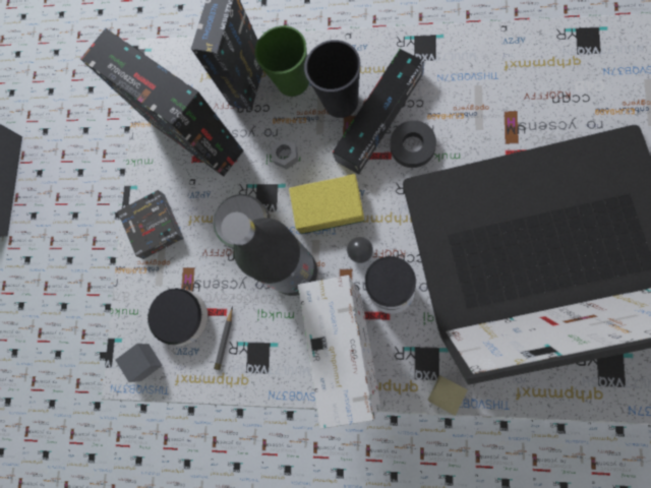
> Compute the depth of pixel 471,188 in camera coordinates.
32.0 inches
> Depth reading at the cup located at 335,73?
33.4 inches
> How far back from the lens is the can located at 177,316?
31.9 inches
